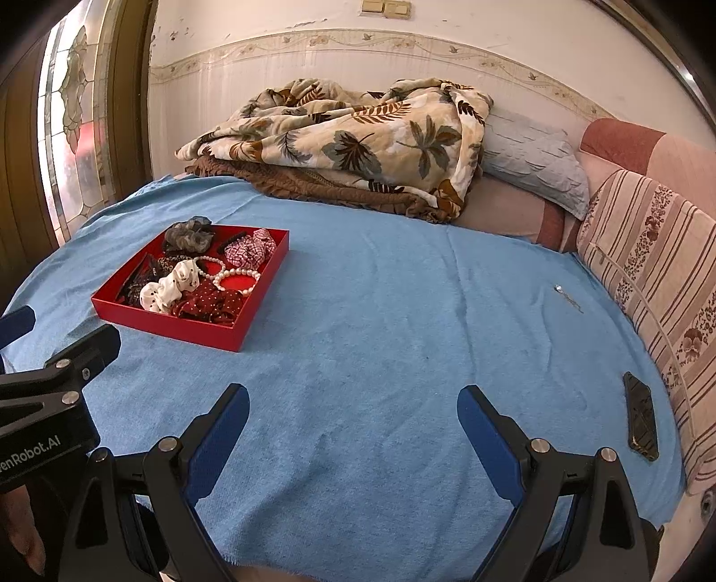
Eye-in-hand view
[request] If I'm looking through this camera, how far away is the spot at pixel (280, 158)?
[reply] about 59.9 cm
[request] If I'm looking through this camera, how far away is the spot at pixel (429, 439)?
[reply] about 21.9 cm
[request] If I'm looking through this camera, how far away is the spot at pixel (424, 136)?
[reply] about 53.4 cm
